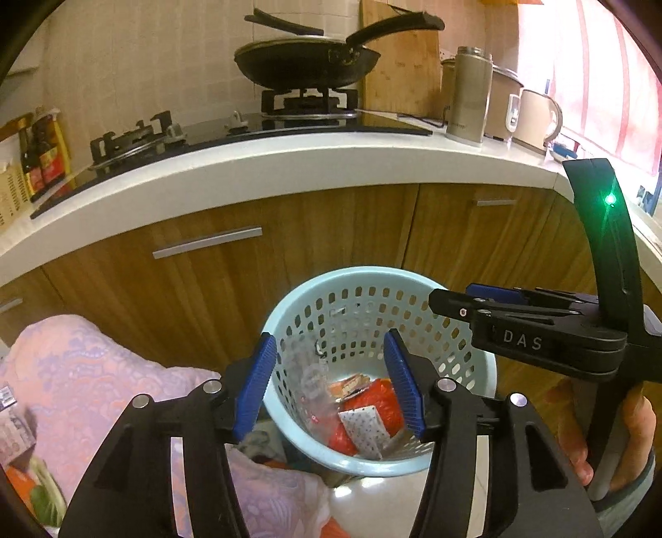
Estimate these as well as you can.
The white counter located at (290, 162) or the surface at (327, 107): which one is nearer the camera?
white counter located at (290, 162)
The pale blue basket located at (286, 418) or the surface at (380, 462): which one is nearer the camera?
surface at (380, 462)
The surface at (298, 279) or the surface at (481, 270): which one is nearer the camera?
surface at (298, 279)
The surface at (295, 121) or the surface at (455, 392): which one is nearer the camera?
surface at (455, 392)
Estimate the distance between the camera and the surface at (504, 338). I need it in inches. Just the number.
3.9
